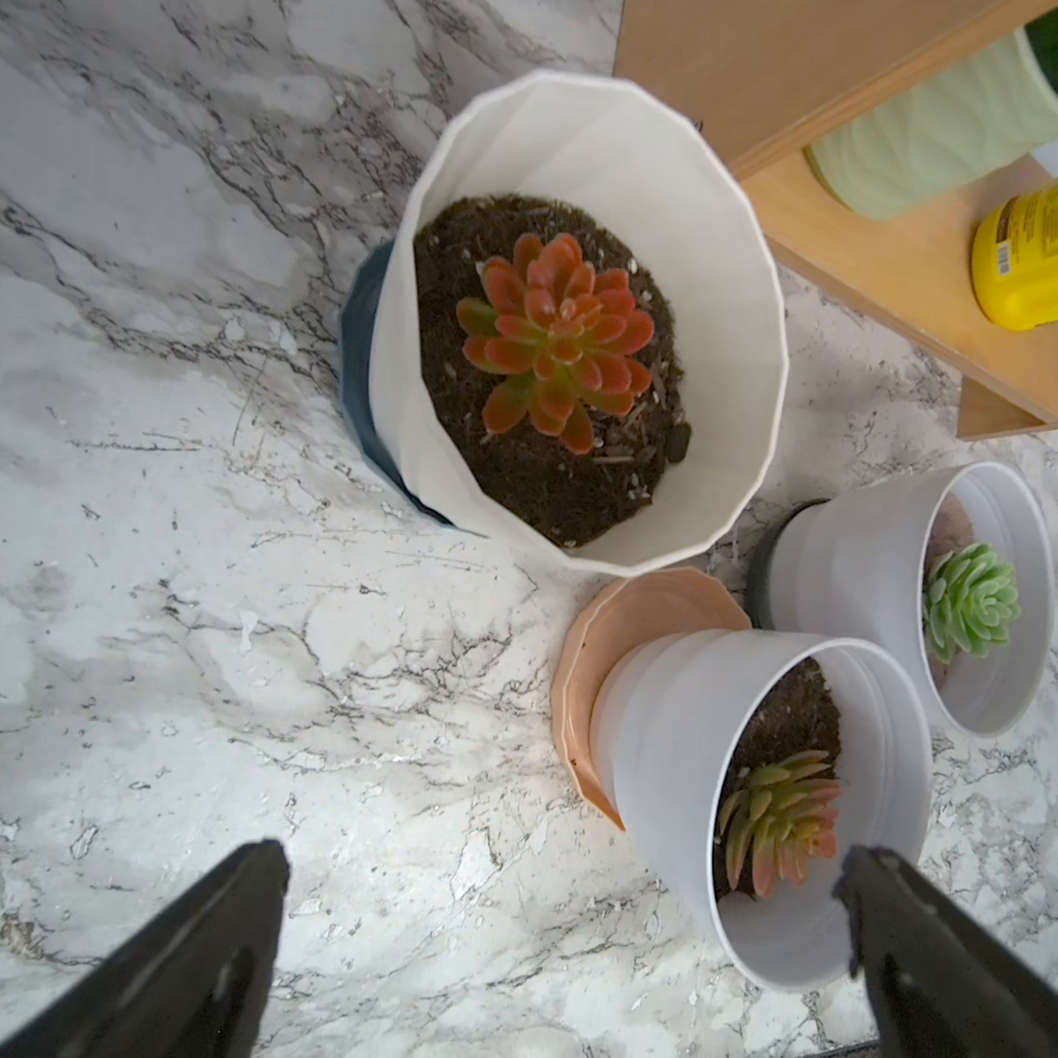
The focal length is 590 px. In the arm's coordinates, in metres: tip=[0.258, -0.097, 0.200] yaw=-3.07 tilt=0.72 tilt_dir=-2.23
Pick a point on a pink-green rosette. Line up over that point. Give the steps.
Pink-green rosette: pixel (781, 815)
Going straight down, the gripper lands at: (343, 680)
Gap right in the image ≈ 0.159 m
Gap up in the image ≈ -0.053 m
Image right, in the arm's axes = (cos(yaw), sin(yaw)) = (cos(-3.07), sin(-3.07)) = (-0.997, -0.072)
Image up, in the arm's axes = (-sin(yaw), cos(yaw)) = (0.072, -0.997)
Move = gap right × image right + gap up × image up = 0.159 × (-0.997, -0.072) + (-0.053) × (0.072, -0.997) = (-0.162, 0.041) m
Goal = tip + move = (0.258, -0.097) + (-0.162, 0.041) = (0.096, -0.056) m
Distance to move = √((-0.162)² + 0.041²) = 0.167 m
Lined up already (within 0.02 m)? 0.167 ≥ 0.02, so no
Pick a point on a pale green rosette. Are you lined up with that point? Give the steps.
Pale green rosette: pixel (973, 596)
Going straight down, the gripper lands at: (343, 680)
Gap right in the image ≈ 0.283 m
Gap up in the image ≈ 0.030 m
Image right, in the arm's axes = (cos(yaw), sin(yaw)) = (cos(-3.07), sin(-3.07)) = (-0.997, -0.072)
Image up, in the arm's axes = (-sin(yaw), cos(yaw)) = (0.072, -0.997)
Move = gap right × image right + gap up × image up = 0.283 × (-0.997, -0.072) + 0.030 × (0.072, -0.997) = (-0.280, -0.050) m
Goal = tip + move = (0.258, -0.097) + (-0.280, -0.050) = (-0.022, -0.147) m
Distance to move = √((-0.280)² + (-0.050)²) = 0.284 m
Lined up (within 0.02 m)? 0.284 ≥ 0.02, so no
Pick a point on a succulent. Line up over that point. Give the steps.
Succulent: pixel (556, 339)
Going straight down, the gripper lands at: (343, 680)
Gap right in the image ≈ 0.043 m
Gap up in the image ≈ 0.113 m
Image right, in the arm's axes = (cos(yaw), sin(yaw)) = (cos(-3.07), sin(-3.07)) = (-0.997, -0.072)
Image up, in the arm's axes = (-sin(yaw), cos(yaw)) = (0.072, -0.997)
Move = gap right × image right + gap up × image up = 0.043 × (-0.997, -0.072) + 0.113 × (0.072, -0.997) = (-0.035, -0.116) m
Goal = tip + move = (0.258, -0.097) + (-0.035, -0.116) = (0.223, -0.213) m
Distance to move = √((-0.035)² + (-0.116)²) = 0.121 m
Lined up already (within 0.02 m)? 0.121 ≥ 0.02, so no
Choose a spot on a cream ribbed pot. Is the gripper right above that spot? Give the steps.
Cream ribbed pot: pixel (717, 275)
Going straight down, the gripper lands at: (343, 680)
Gap right in the image ≈ 0.113 m
Gap up in the image ≈ 0.148 m
Image right, in the arm's axes = (cos(yaw), sin(yaw)) = (cos(-3.07), sin(-3.07)) = (-0.997, -0.072)
Image up, in the arm's axes = (-sin(yaw), cos(yaw)) = (0.072, -0.997)
Move = gap right × image right + gap up × image up = 0.113 × (-0.997, -0.072) + 0.148 × (0.072, -0.997) = (-0.102, -0.156) m
Goal = tip + move = (0.258, -0.097) + (-0.102, -0.156) = (0.156, -0.253) m
Distance to move = √((-0.102)² + (-0.156)²) = 0.186 m
Lined up (within 0.02 m)? 0.186 ≥ 0.02, so no
